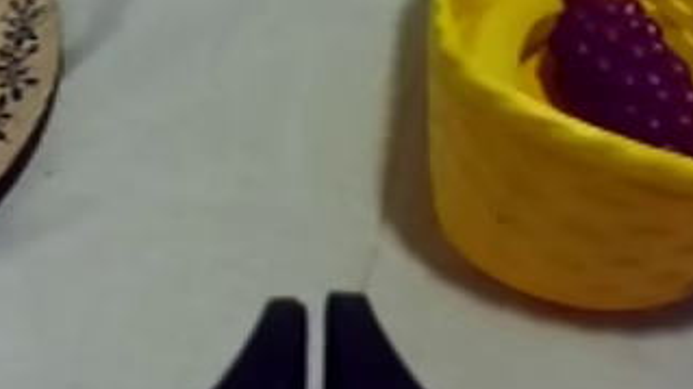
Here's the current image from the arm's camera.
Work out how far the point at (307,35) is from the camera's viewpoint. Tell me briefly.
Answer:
Close to 0.424m.
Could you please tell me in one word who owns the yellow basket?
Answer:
Unknown
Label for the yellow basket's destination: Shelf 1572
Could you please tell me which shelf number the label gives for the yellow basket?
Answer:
Shelf 1572
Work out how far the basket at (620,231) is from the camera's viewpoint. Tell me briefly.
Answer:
Estimated at 0.284m.
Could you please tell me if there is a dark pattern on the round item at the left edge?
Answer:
Yes, there is.
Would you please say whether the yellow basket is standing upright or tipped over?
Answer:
The yellow basket is standing upright.
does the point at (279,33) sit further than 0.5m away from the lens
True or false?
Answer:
False.
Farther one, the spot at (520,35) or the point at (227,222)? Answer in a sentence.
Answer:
The spot at (520,35) is the more distant one.
